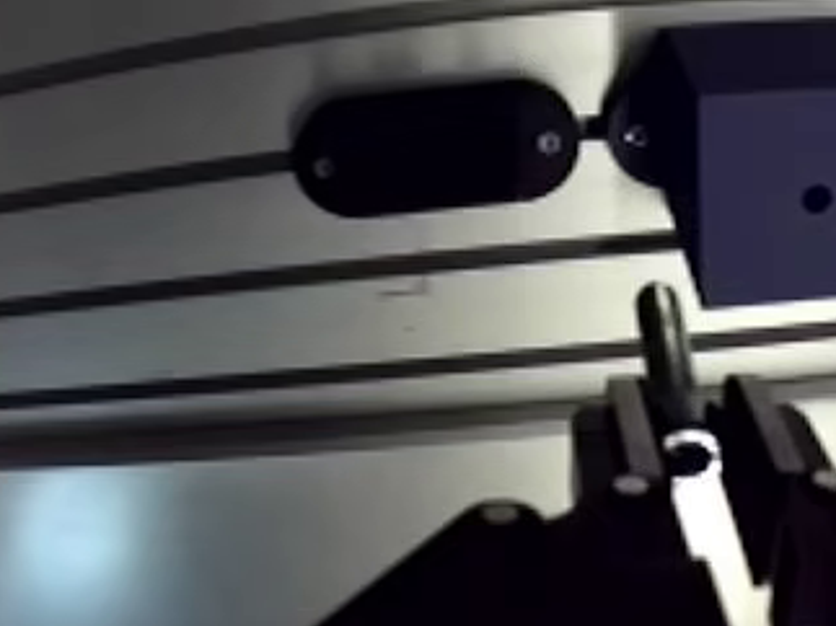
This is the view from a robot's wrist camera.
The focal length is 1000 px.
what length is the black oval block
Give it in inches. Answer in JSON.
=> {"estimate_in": 4.2}
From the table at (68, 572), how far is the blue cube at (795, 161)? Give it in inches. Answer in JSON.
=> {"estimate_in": 16.2}
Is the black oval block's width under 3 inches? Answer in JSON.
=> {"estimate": true}
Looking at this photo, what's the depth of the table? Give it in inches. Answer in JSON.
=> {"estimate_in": 18.7}
